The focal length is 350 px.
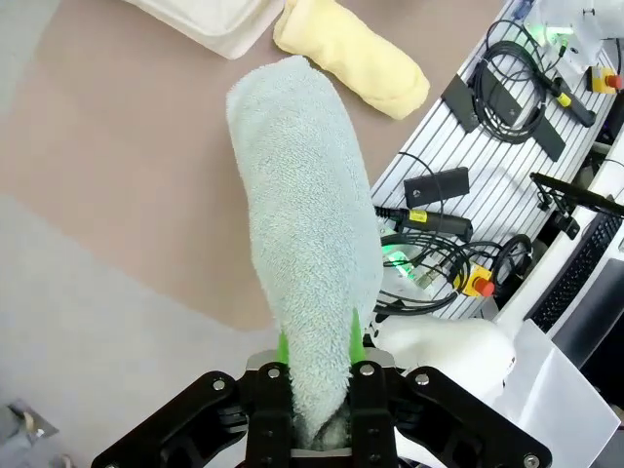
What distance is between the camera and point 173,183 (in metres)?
0.50

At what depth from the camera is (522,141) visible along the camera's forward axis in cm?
69.0

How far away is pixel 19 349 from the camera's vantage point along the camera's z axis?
1503 mm

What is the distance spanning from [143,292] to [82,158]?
46.16 inches

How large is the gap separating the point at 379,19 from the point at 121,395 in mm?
2125

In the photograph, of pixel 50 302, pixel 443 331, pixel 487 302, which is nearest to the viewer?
pixel 443 331

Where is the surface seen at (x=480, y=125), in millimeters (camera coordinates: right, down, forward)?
(371, -247, 687)

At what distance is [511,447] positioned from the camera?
0.228ft

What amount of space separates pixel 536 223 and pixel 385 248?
44.6 cm

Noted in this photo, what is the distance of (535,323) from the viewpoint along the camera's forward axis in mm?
836

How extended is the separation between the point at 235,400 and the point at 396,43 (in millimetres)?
527

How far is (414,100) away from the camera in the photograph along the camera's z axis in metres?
0.44

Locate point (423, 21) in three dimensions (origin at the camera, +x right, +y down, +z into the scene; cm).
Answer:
(17.6, -33.6, 46.0)

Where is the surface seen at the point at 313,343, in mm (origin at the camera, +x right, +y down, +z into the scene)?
(1, 35, 115)

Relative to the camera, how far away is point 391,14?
450 millimetres

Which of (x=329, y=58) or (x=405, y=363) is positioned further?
(x=405, y=363)

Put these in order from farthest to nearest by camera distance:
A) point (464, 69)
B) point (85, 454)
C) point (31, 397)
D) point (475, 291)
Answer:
point (85, 454)
point (31, 397)
point (475, 291)
point (464, 69)

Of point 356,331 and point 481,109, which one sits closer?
point 356,331

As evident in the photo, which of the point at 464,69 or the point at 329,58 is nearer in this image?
the point at 329,58

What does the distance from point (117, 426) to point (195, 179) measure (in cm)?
211.5

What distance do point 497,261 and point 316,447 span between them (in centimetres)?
79.3

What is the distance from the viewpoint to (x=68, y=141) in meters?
0.45

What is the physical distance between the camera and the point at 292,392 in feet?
0.35
